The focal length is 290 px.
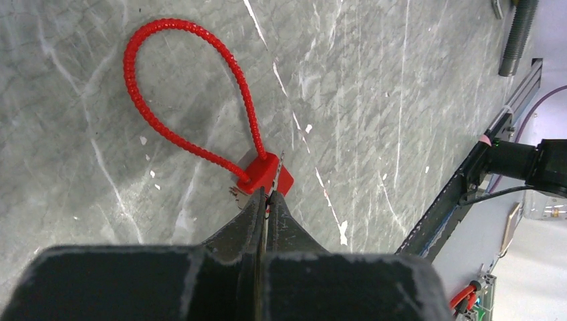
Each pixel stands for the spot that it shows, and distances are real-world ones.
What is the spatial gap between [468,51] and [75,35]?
44.8 centimetres

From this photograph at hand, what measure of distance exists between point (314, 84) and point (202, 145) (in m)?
0.105

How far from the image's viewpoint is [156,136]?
0.167 meters

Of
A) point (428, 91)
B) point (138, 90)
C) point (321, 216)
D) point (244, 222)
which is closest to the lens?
point (244, 222)

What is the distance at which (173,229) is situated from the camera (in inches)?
7.40

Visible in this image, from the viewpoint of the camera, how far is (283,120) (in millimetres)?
223

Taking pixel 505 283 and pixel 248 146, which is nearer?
pixel 248 146

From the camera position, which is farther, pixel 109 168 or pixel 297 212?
pixel 297 212

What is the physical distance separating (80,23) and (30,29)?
0.019 meters

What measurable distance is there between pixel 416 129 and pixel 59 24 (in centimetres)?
35.2

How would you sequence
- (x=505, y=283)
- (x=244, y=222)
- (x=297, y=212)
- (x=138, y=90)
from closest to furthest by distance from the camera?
(x=244, y=222), (x=138, y=90), (x=297, y=212), (x=505, y=283)

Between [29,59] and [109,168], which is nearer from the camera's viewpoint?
[29,59]

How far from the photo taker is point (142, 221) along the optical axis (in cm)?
17.4

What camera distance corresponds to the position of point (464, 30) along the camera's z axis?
373 mm

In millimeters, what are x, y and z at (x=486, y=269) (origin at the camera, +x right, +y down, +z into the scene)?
(569, 298, 797)

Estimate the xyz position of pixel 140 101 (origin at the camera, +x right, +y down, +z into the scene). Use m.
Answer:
(-0.076, -0.032, 0.153)

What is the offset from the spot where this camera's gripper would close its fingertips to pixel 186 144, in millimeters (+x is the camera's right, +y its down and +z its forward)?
(-50, -28, 21)

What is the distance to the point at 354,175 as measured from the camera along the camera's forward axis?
297mm

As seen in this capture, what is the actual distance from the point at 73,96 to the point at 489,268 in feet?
3.430

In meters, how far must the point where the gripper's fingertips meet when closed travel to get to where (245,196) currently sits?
0.066

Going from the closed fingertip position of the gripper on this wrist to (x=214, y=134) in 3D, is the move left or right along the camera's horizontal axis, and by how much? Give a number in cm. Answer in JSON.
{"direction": "left", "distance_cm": 3.9}

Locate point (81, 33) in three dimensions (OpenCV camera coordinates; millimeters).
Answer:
(-95, -61, 135)

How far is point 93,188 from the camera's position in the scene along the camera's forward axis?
0.153 metres

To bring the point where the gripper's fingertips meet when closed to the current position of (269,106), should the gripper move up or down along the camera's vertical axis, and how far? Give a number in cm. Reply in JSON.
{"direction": "up", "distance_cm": 5.8}

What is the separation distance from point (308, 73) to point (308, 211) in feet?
0.401

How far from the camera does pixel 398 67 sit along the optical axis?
30.0 centimetres

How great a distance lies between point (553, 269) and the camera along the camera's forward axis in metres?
1.250
